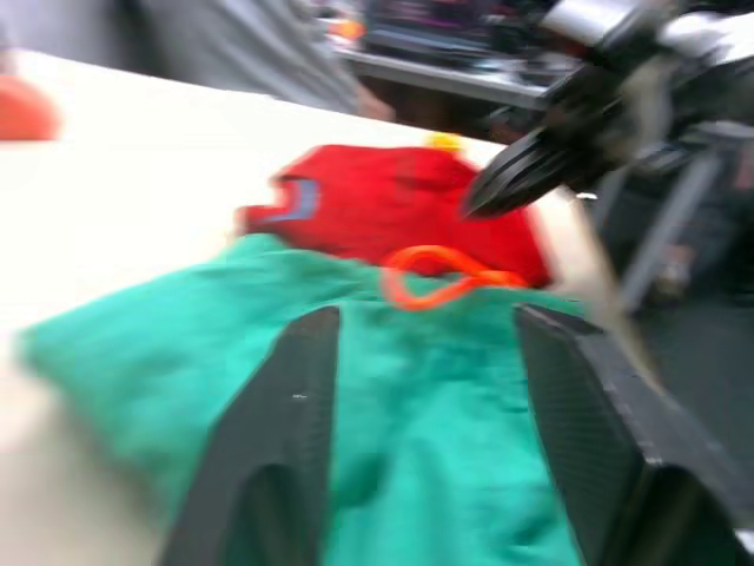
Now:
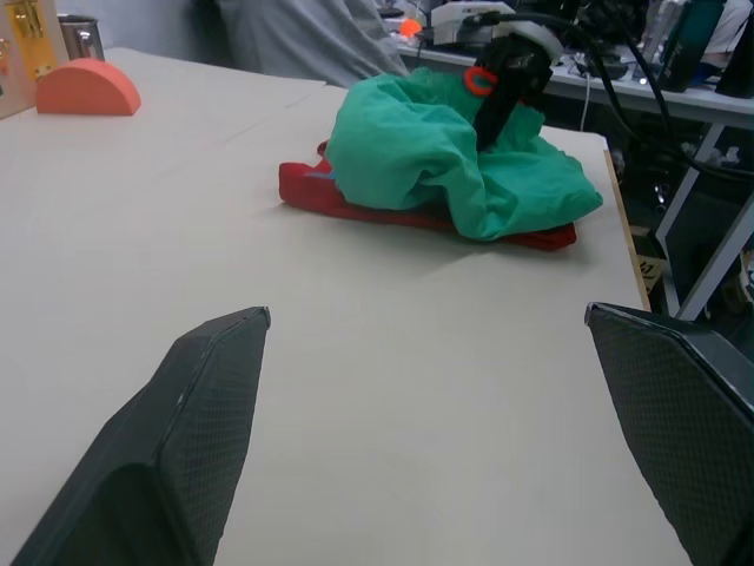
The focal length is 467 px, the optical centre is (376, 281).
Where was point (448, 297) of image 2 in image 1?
hidden
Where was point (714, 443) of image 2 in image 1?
on the gripper
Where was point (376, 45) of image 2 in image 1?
[317, 50]
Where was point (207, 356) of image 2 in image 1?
on the gripper
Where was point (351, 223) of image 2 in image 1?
hidden
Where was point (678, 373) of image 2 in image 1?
on the gripper
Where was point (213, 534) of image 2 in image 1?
on the gripper
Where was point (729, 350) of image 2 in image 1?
on the gripper
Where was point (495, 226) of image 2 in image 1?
hidden
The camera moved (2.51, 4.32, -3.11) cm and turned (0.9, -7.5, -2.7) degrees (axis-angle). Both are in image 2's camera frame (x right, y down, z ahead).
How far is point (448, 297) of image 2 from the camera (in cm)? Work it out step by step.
Match in image 1: hidden, so can't triangulate
Depth by eye ≈ 29.0 cm
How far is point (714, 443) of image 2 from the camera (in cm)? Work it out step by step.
Match in image 1: it moves with the camera, so can't triangulate
Depth by eye ≈ 6.3 cm
